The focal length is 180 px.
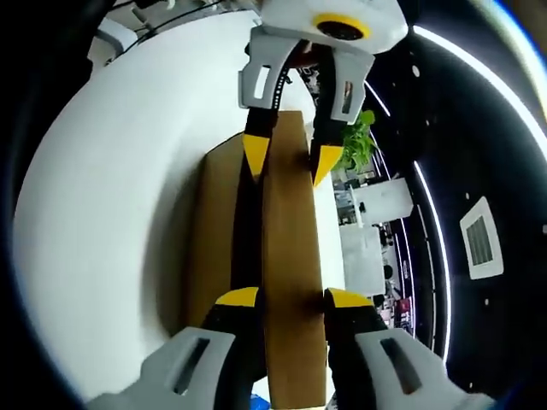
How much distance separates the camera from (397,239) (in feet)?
15.595

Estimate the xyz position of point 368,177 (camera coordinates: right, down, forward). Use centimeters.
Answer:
(250.4, -93.5, 499.1)

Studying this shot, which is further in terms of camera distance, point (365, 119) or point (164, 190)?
point (365, 119)

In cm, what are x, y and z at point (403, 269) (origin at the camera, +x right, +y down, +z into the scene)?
(360.7, 187.9, 442.5)

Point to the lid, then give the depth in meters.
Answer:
(291, 256), 0.121 meters

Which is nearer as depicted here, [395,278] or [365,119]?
[365,119]

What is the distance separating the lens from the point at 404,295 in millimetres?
4174

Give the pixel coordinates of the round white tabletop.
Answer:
(111,214)

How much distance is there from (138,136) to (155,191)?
0.078 metres

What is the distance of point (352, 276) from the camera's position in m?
1.038

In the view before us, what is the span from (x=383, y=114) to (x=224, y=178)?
5660 millimetres

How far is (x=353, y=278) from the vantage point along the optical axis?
1.030 metres

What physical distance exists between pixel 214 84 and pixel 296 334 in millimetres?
441

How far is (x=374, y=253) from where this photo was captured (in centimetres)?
106.7

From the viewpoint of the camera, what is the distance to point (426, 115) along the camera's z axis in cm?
239.8

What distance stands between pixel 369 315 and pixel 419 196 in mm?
5143

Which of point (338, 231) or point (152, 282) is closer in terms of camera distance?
point (152, 282)

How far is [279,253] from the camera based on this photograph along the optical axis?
122mm

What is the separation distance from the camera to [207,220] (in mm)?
187
